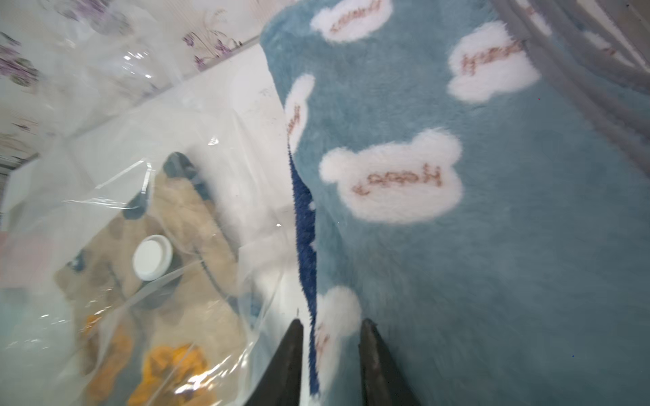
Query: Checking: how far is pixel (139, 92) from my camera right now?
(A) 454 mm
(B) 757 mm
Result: (A)
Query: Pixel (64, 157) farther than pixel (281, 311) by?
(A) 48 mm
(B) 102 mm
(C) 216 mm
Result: (C)
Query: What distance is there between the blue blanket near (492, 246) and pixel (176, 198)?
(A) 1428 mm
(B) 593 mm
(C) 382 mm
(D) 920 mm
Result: (C)
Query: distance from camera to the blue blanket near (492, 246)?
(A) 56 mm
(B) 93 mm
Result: (B)
